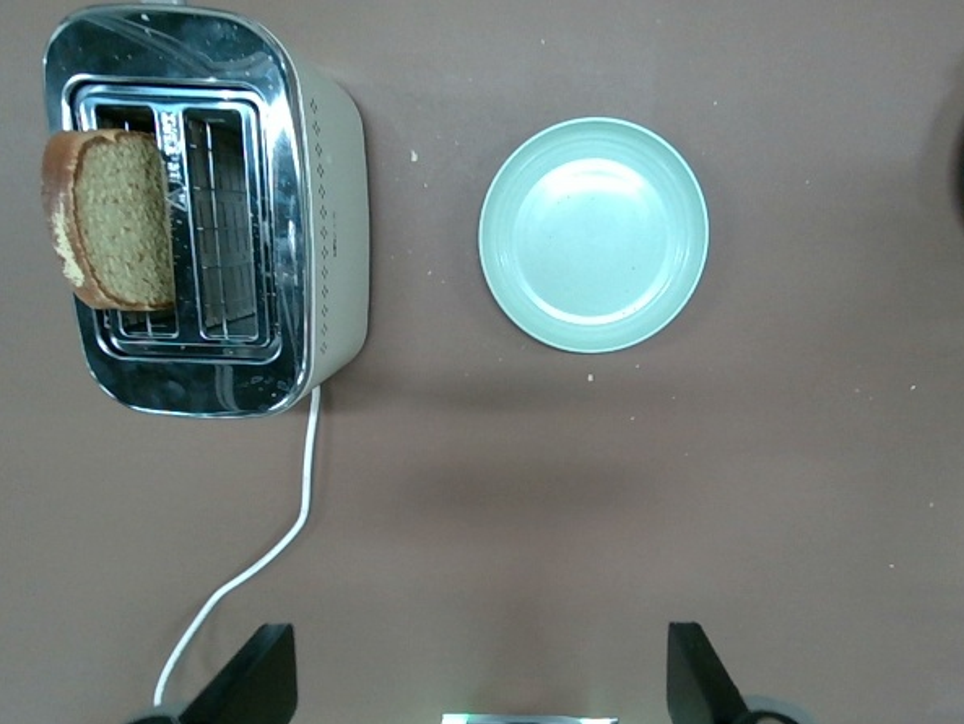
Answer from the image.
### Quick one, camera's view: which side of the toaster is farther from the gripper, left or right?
left

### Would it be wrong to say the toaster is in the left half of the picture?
no

